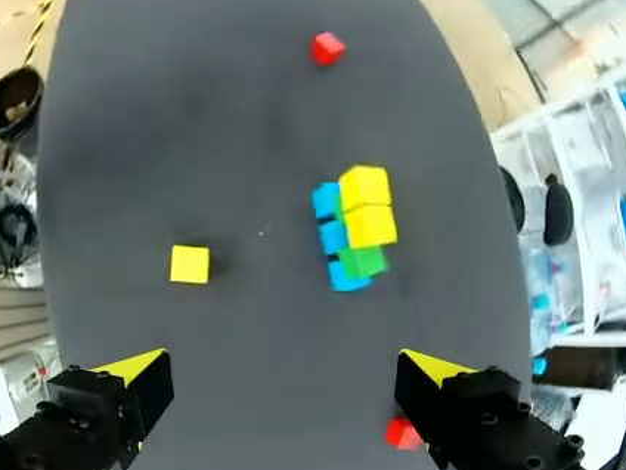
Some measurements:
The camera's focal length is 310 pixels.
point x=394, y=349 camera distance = 13.4in.
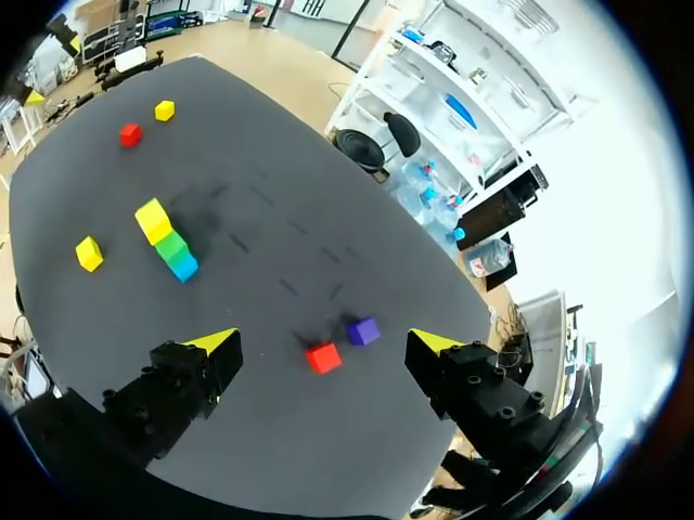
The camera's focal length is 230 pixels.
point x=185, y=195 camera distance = 11.3in.
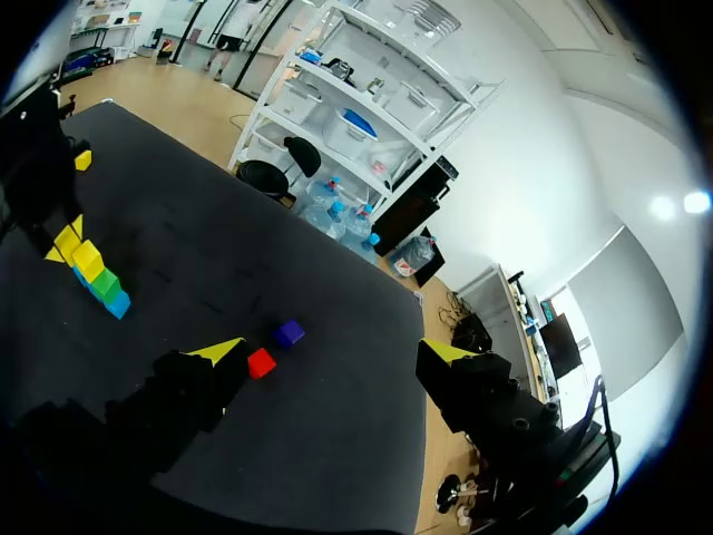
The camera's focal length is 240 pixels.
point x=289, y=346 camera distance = 12.8in.
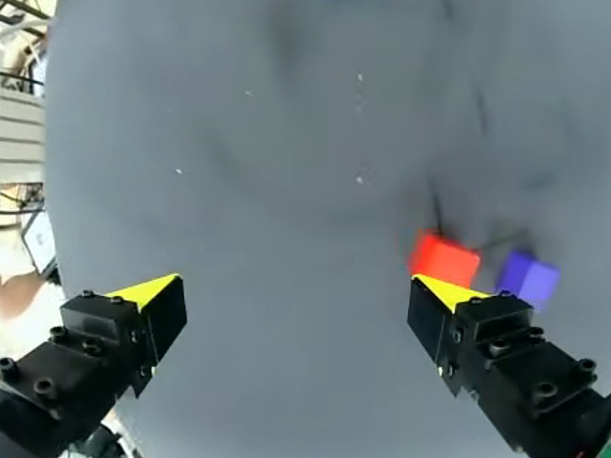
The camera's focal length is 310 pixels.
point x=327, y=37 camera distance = 6.9in.
